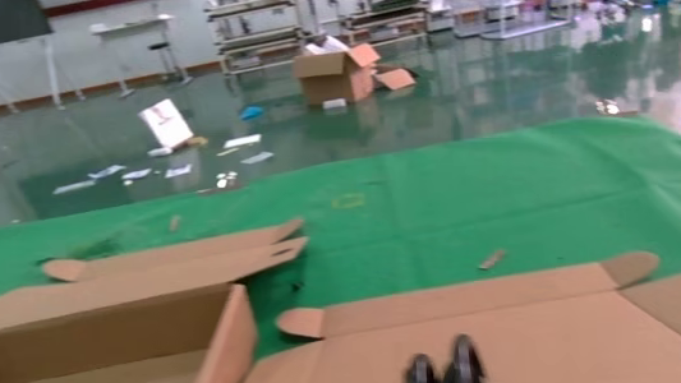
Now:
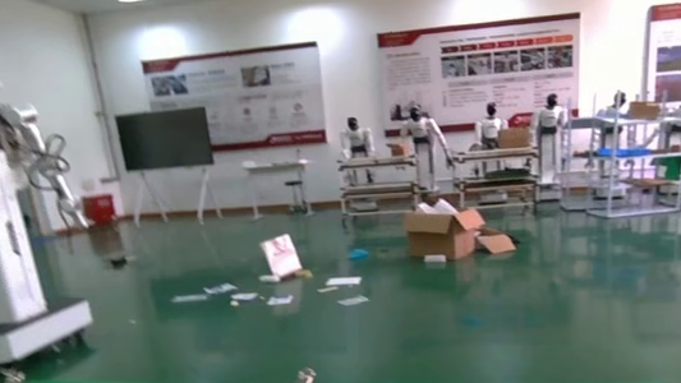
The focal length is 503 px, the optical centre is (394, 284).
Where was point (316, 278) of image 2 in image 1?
[212, 145]
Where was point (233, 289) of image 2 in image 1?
[122, 169]
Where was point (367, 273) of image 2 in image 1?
[265, 131]
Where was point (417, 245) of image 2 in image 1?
[312, 93]
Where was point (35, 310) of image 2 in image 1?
out of view
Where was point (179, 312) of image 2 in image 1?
[66, 203]
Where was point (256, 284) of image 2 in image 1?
[146, 160]
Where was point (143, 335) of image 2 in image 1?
hidden
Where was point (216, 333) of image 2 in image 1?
hidden
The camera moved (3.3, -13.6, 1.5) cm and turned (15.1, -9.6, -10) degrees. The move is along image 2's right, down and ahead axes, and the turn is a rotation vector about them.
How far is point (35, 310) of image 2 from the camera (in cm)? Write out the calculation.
Same point in image 1: out of view, so can't triangulate
Estimated depth ≈ 278.6 cm
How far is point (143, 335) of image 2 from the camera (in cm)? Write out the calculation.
Same point in image 1: hidden, so can't triangulate
Estimated depth ≈ 307.7 cm
